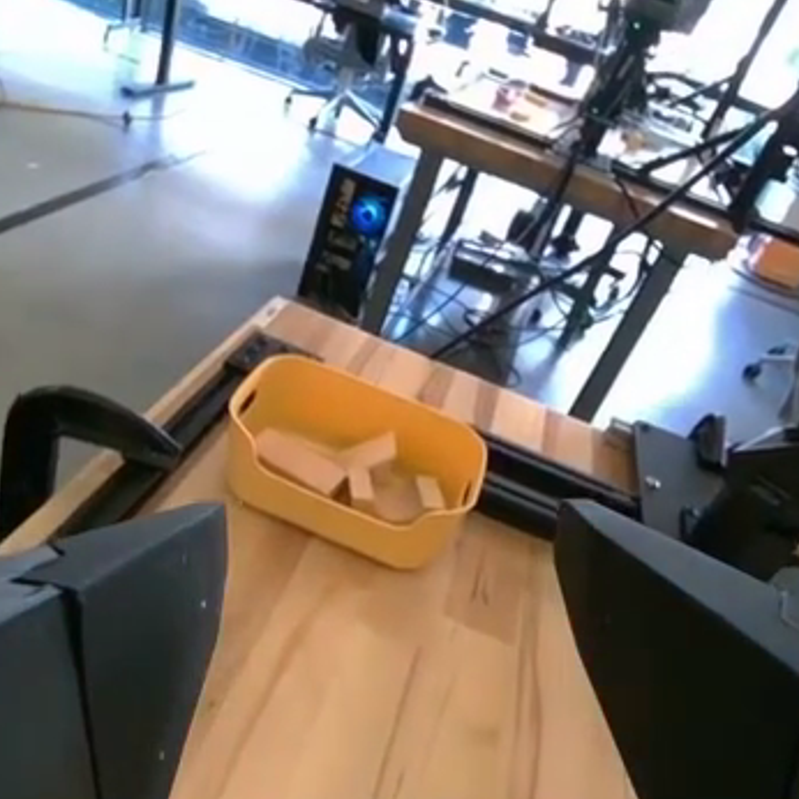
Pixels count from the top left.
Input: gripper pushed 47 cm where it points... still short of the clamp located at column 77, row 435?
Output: No.
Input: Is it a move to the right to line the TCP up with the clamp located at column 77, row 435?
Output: No.
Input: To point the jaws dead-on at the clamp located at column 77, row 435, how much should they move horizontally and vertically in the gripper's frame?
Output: Left by 15.4 cm; down by 10.7 cm.
